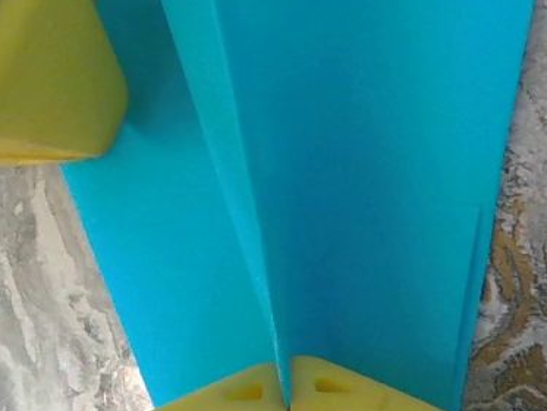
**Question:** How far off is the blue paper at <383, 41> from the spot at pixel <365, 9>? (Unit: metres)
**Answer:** ~0.008 metres

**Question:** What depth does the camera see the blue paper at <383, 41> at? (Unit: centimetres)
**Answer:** ~10.4 centimetres

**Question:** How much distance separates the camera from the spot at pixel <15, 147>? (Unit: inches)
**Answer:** ~3.6 inches

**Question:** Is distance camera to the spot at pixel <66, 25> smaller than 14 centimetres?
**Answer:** yes

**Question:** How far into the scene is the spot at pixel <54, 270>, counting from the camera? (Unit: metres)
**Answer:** ~0.125 metres

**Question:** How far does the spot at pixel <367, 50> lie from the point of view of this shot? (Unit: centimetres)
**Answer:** ~10.5 centimetres

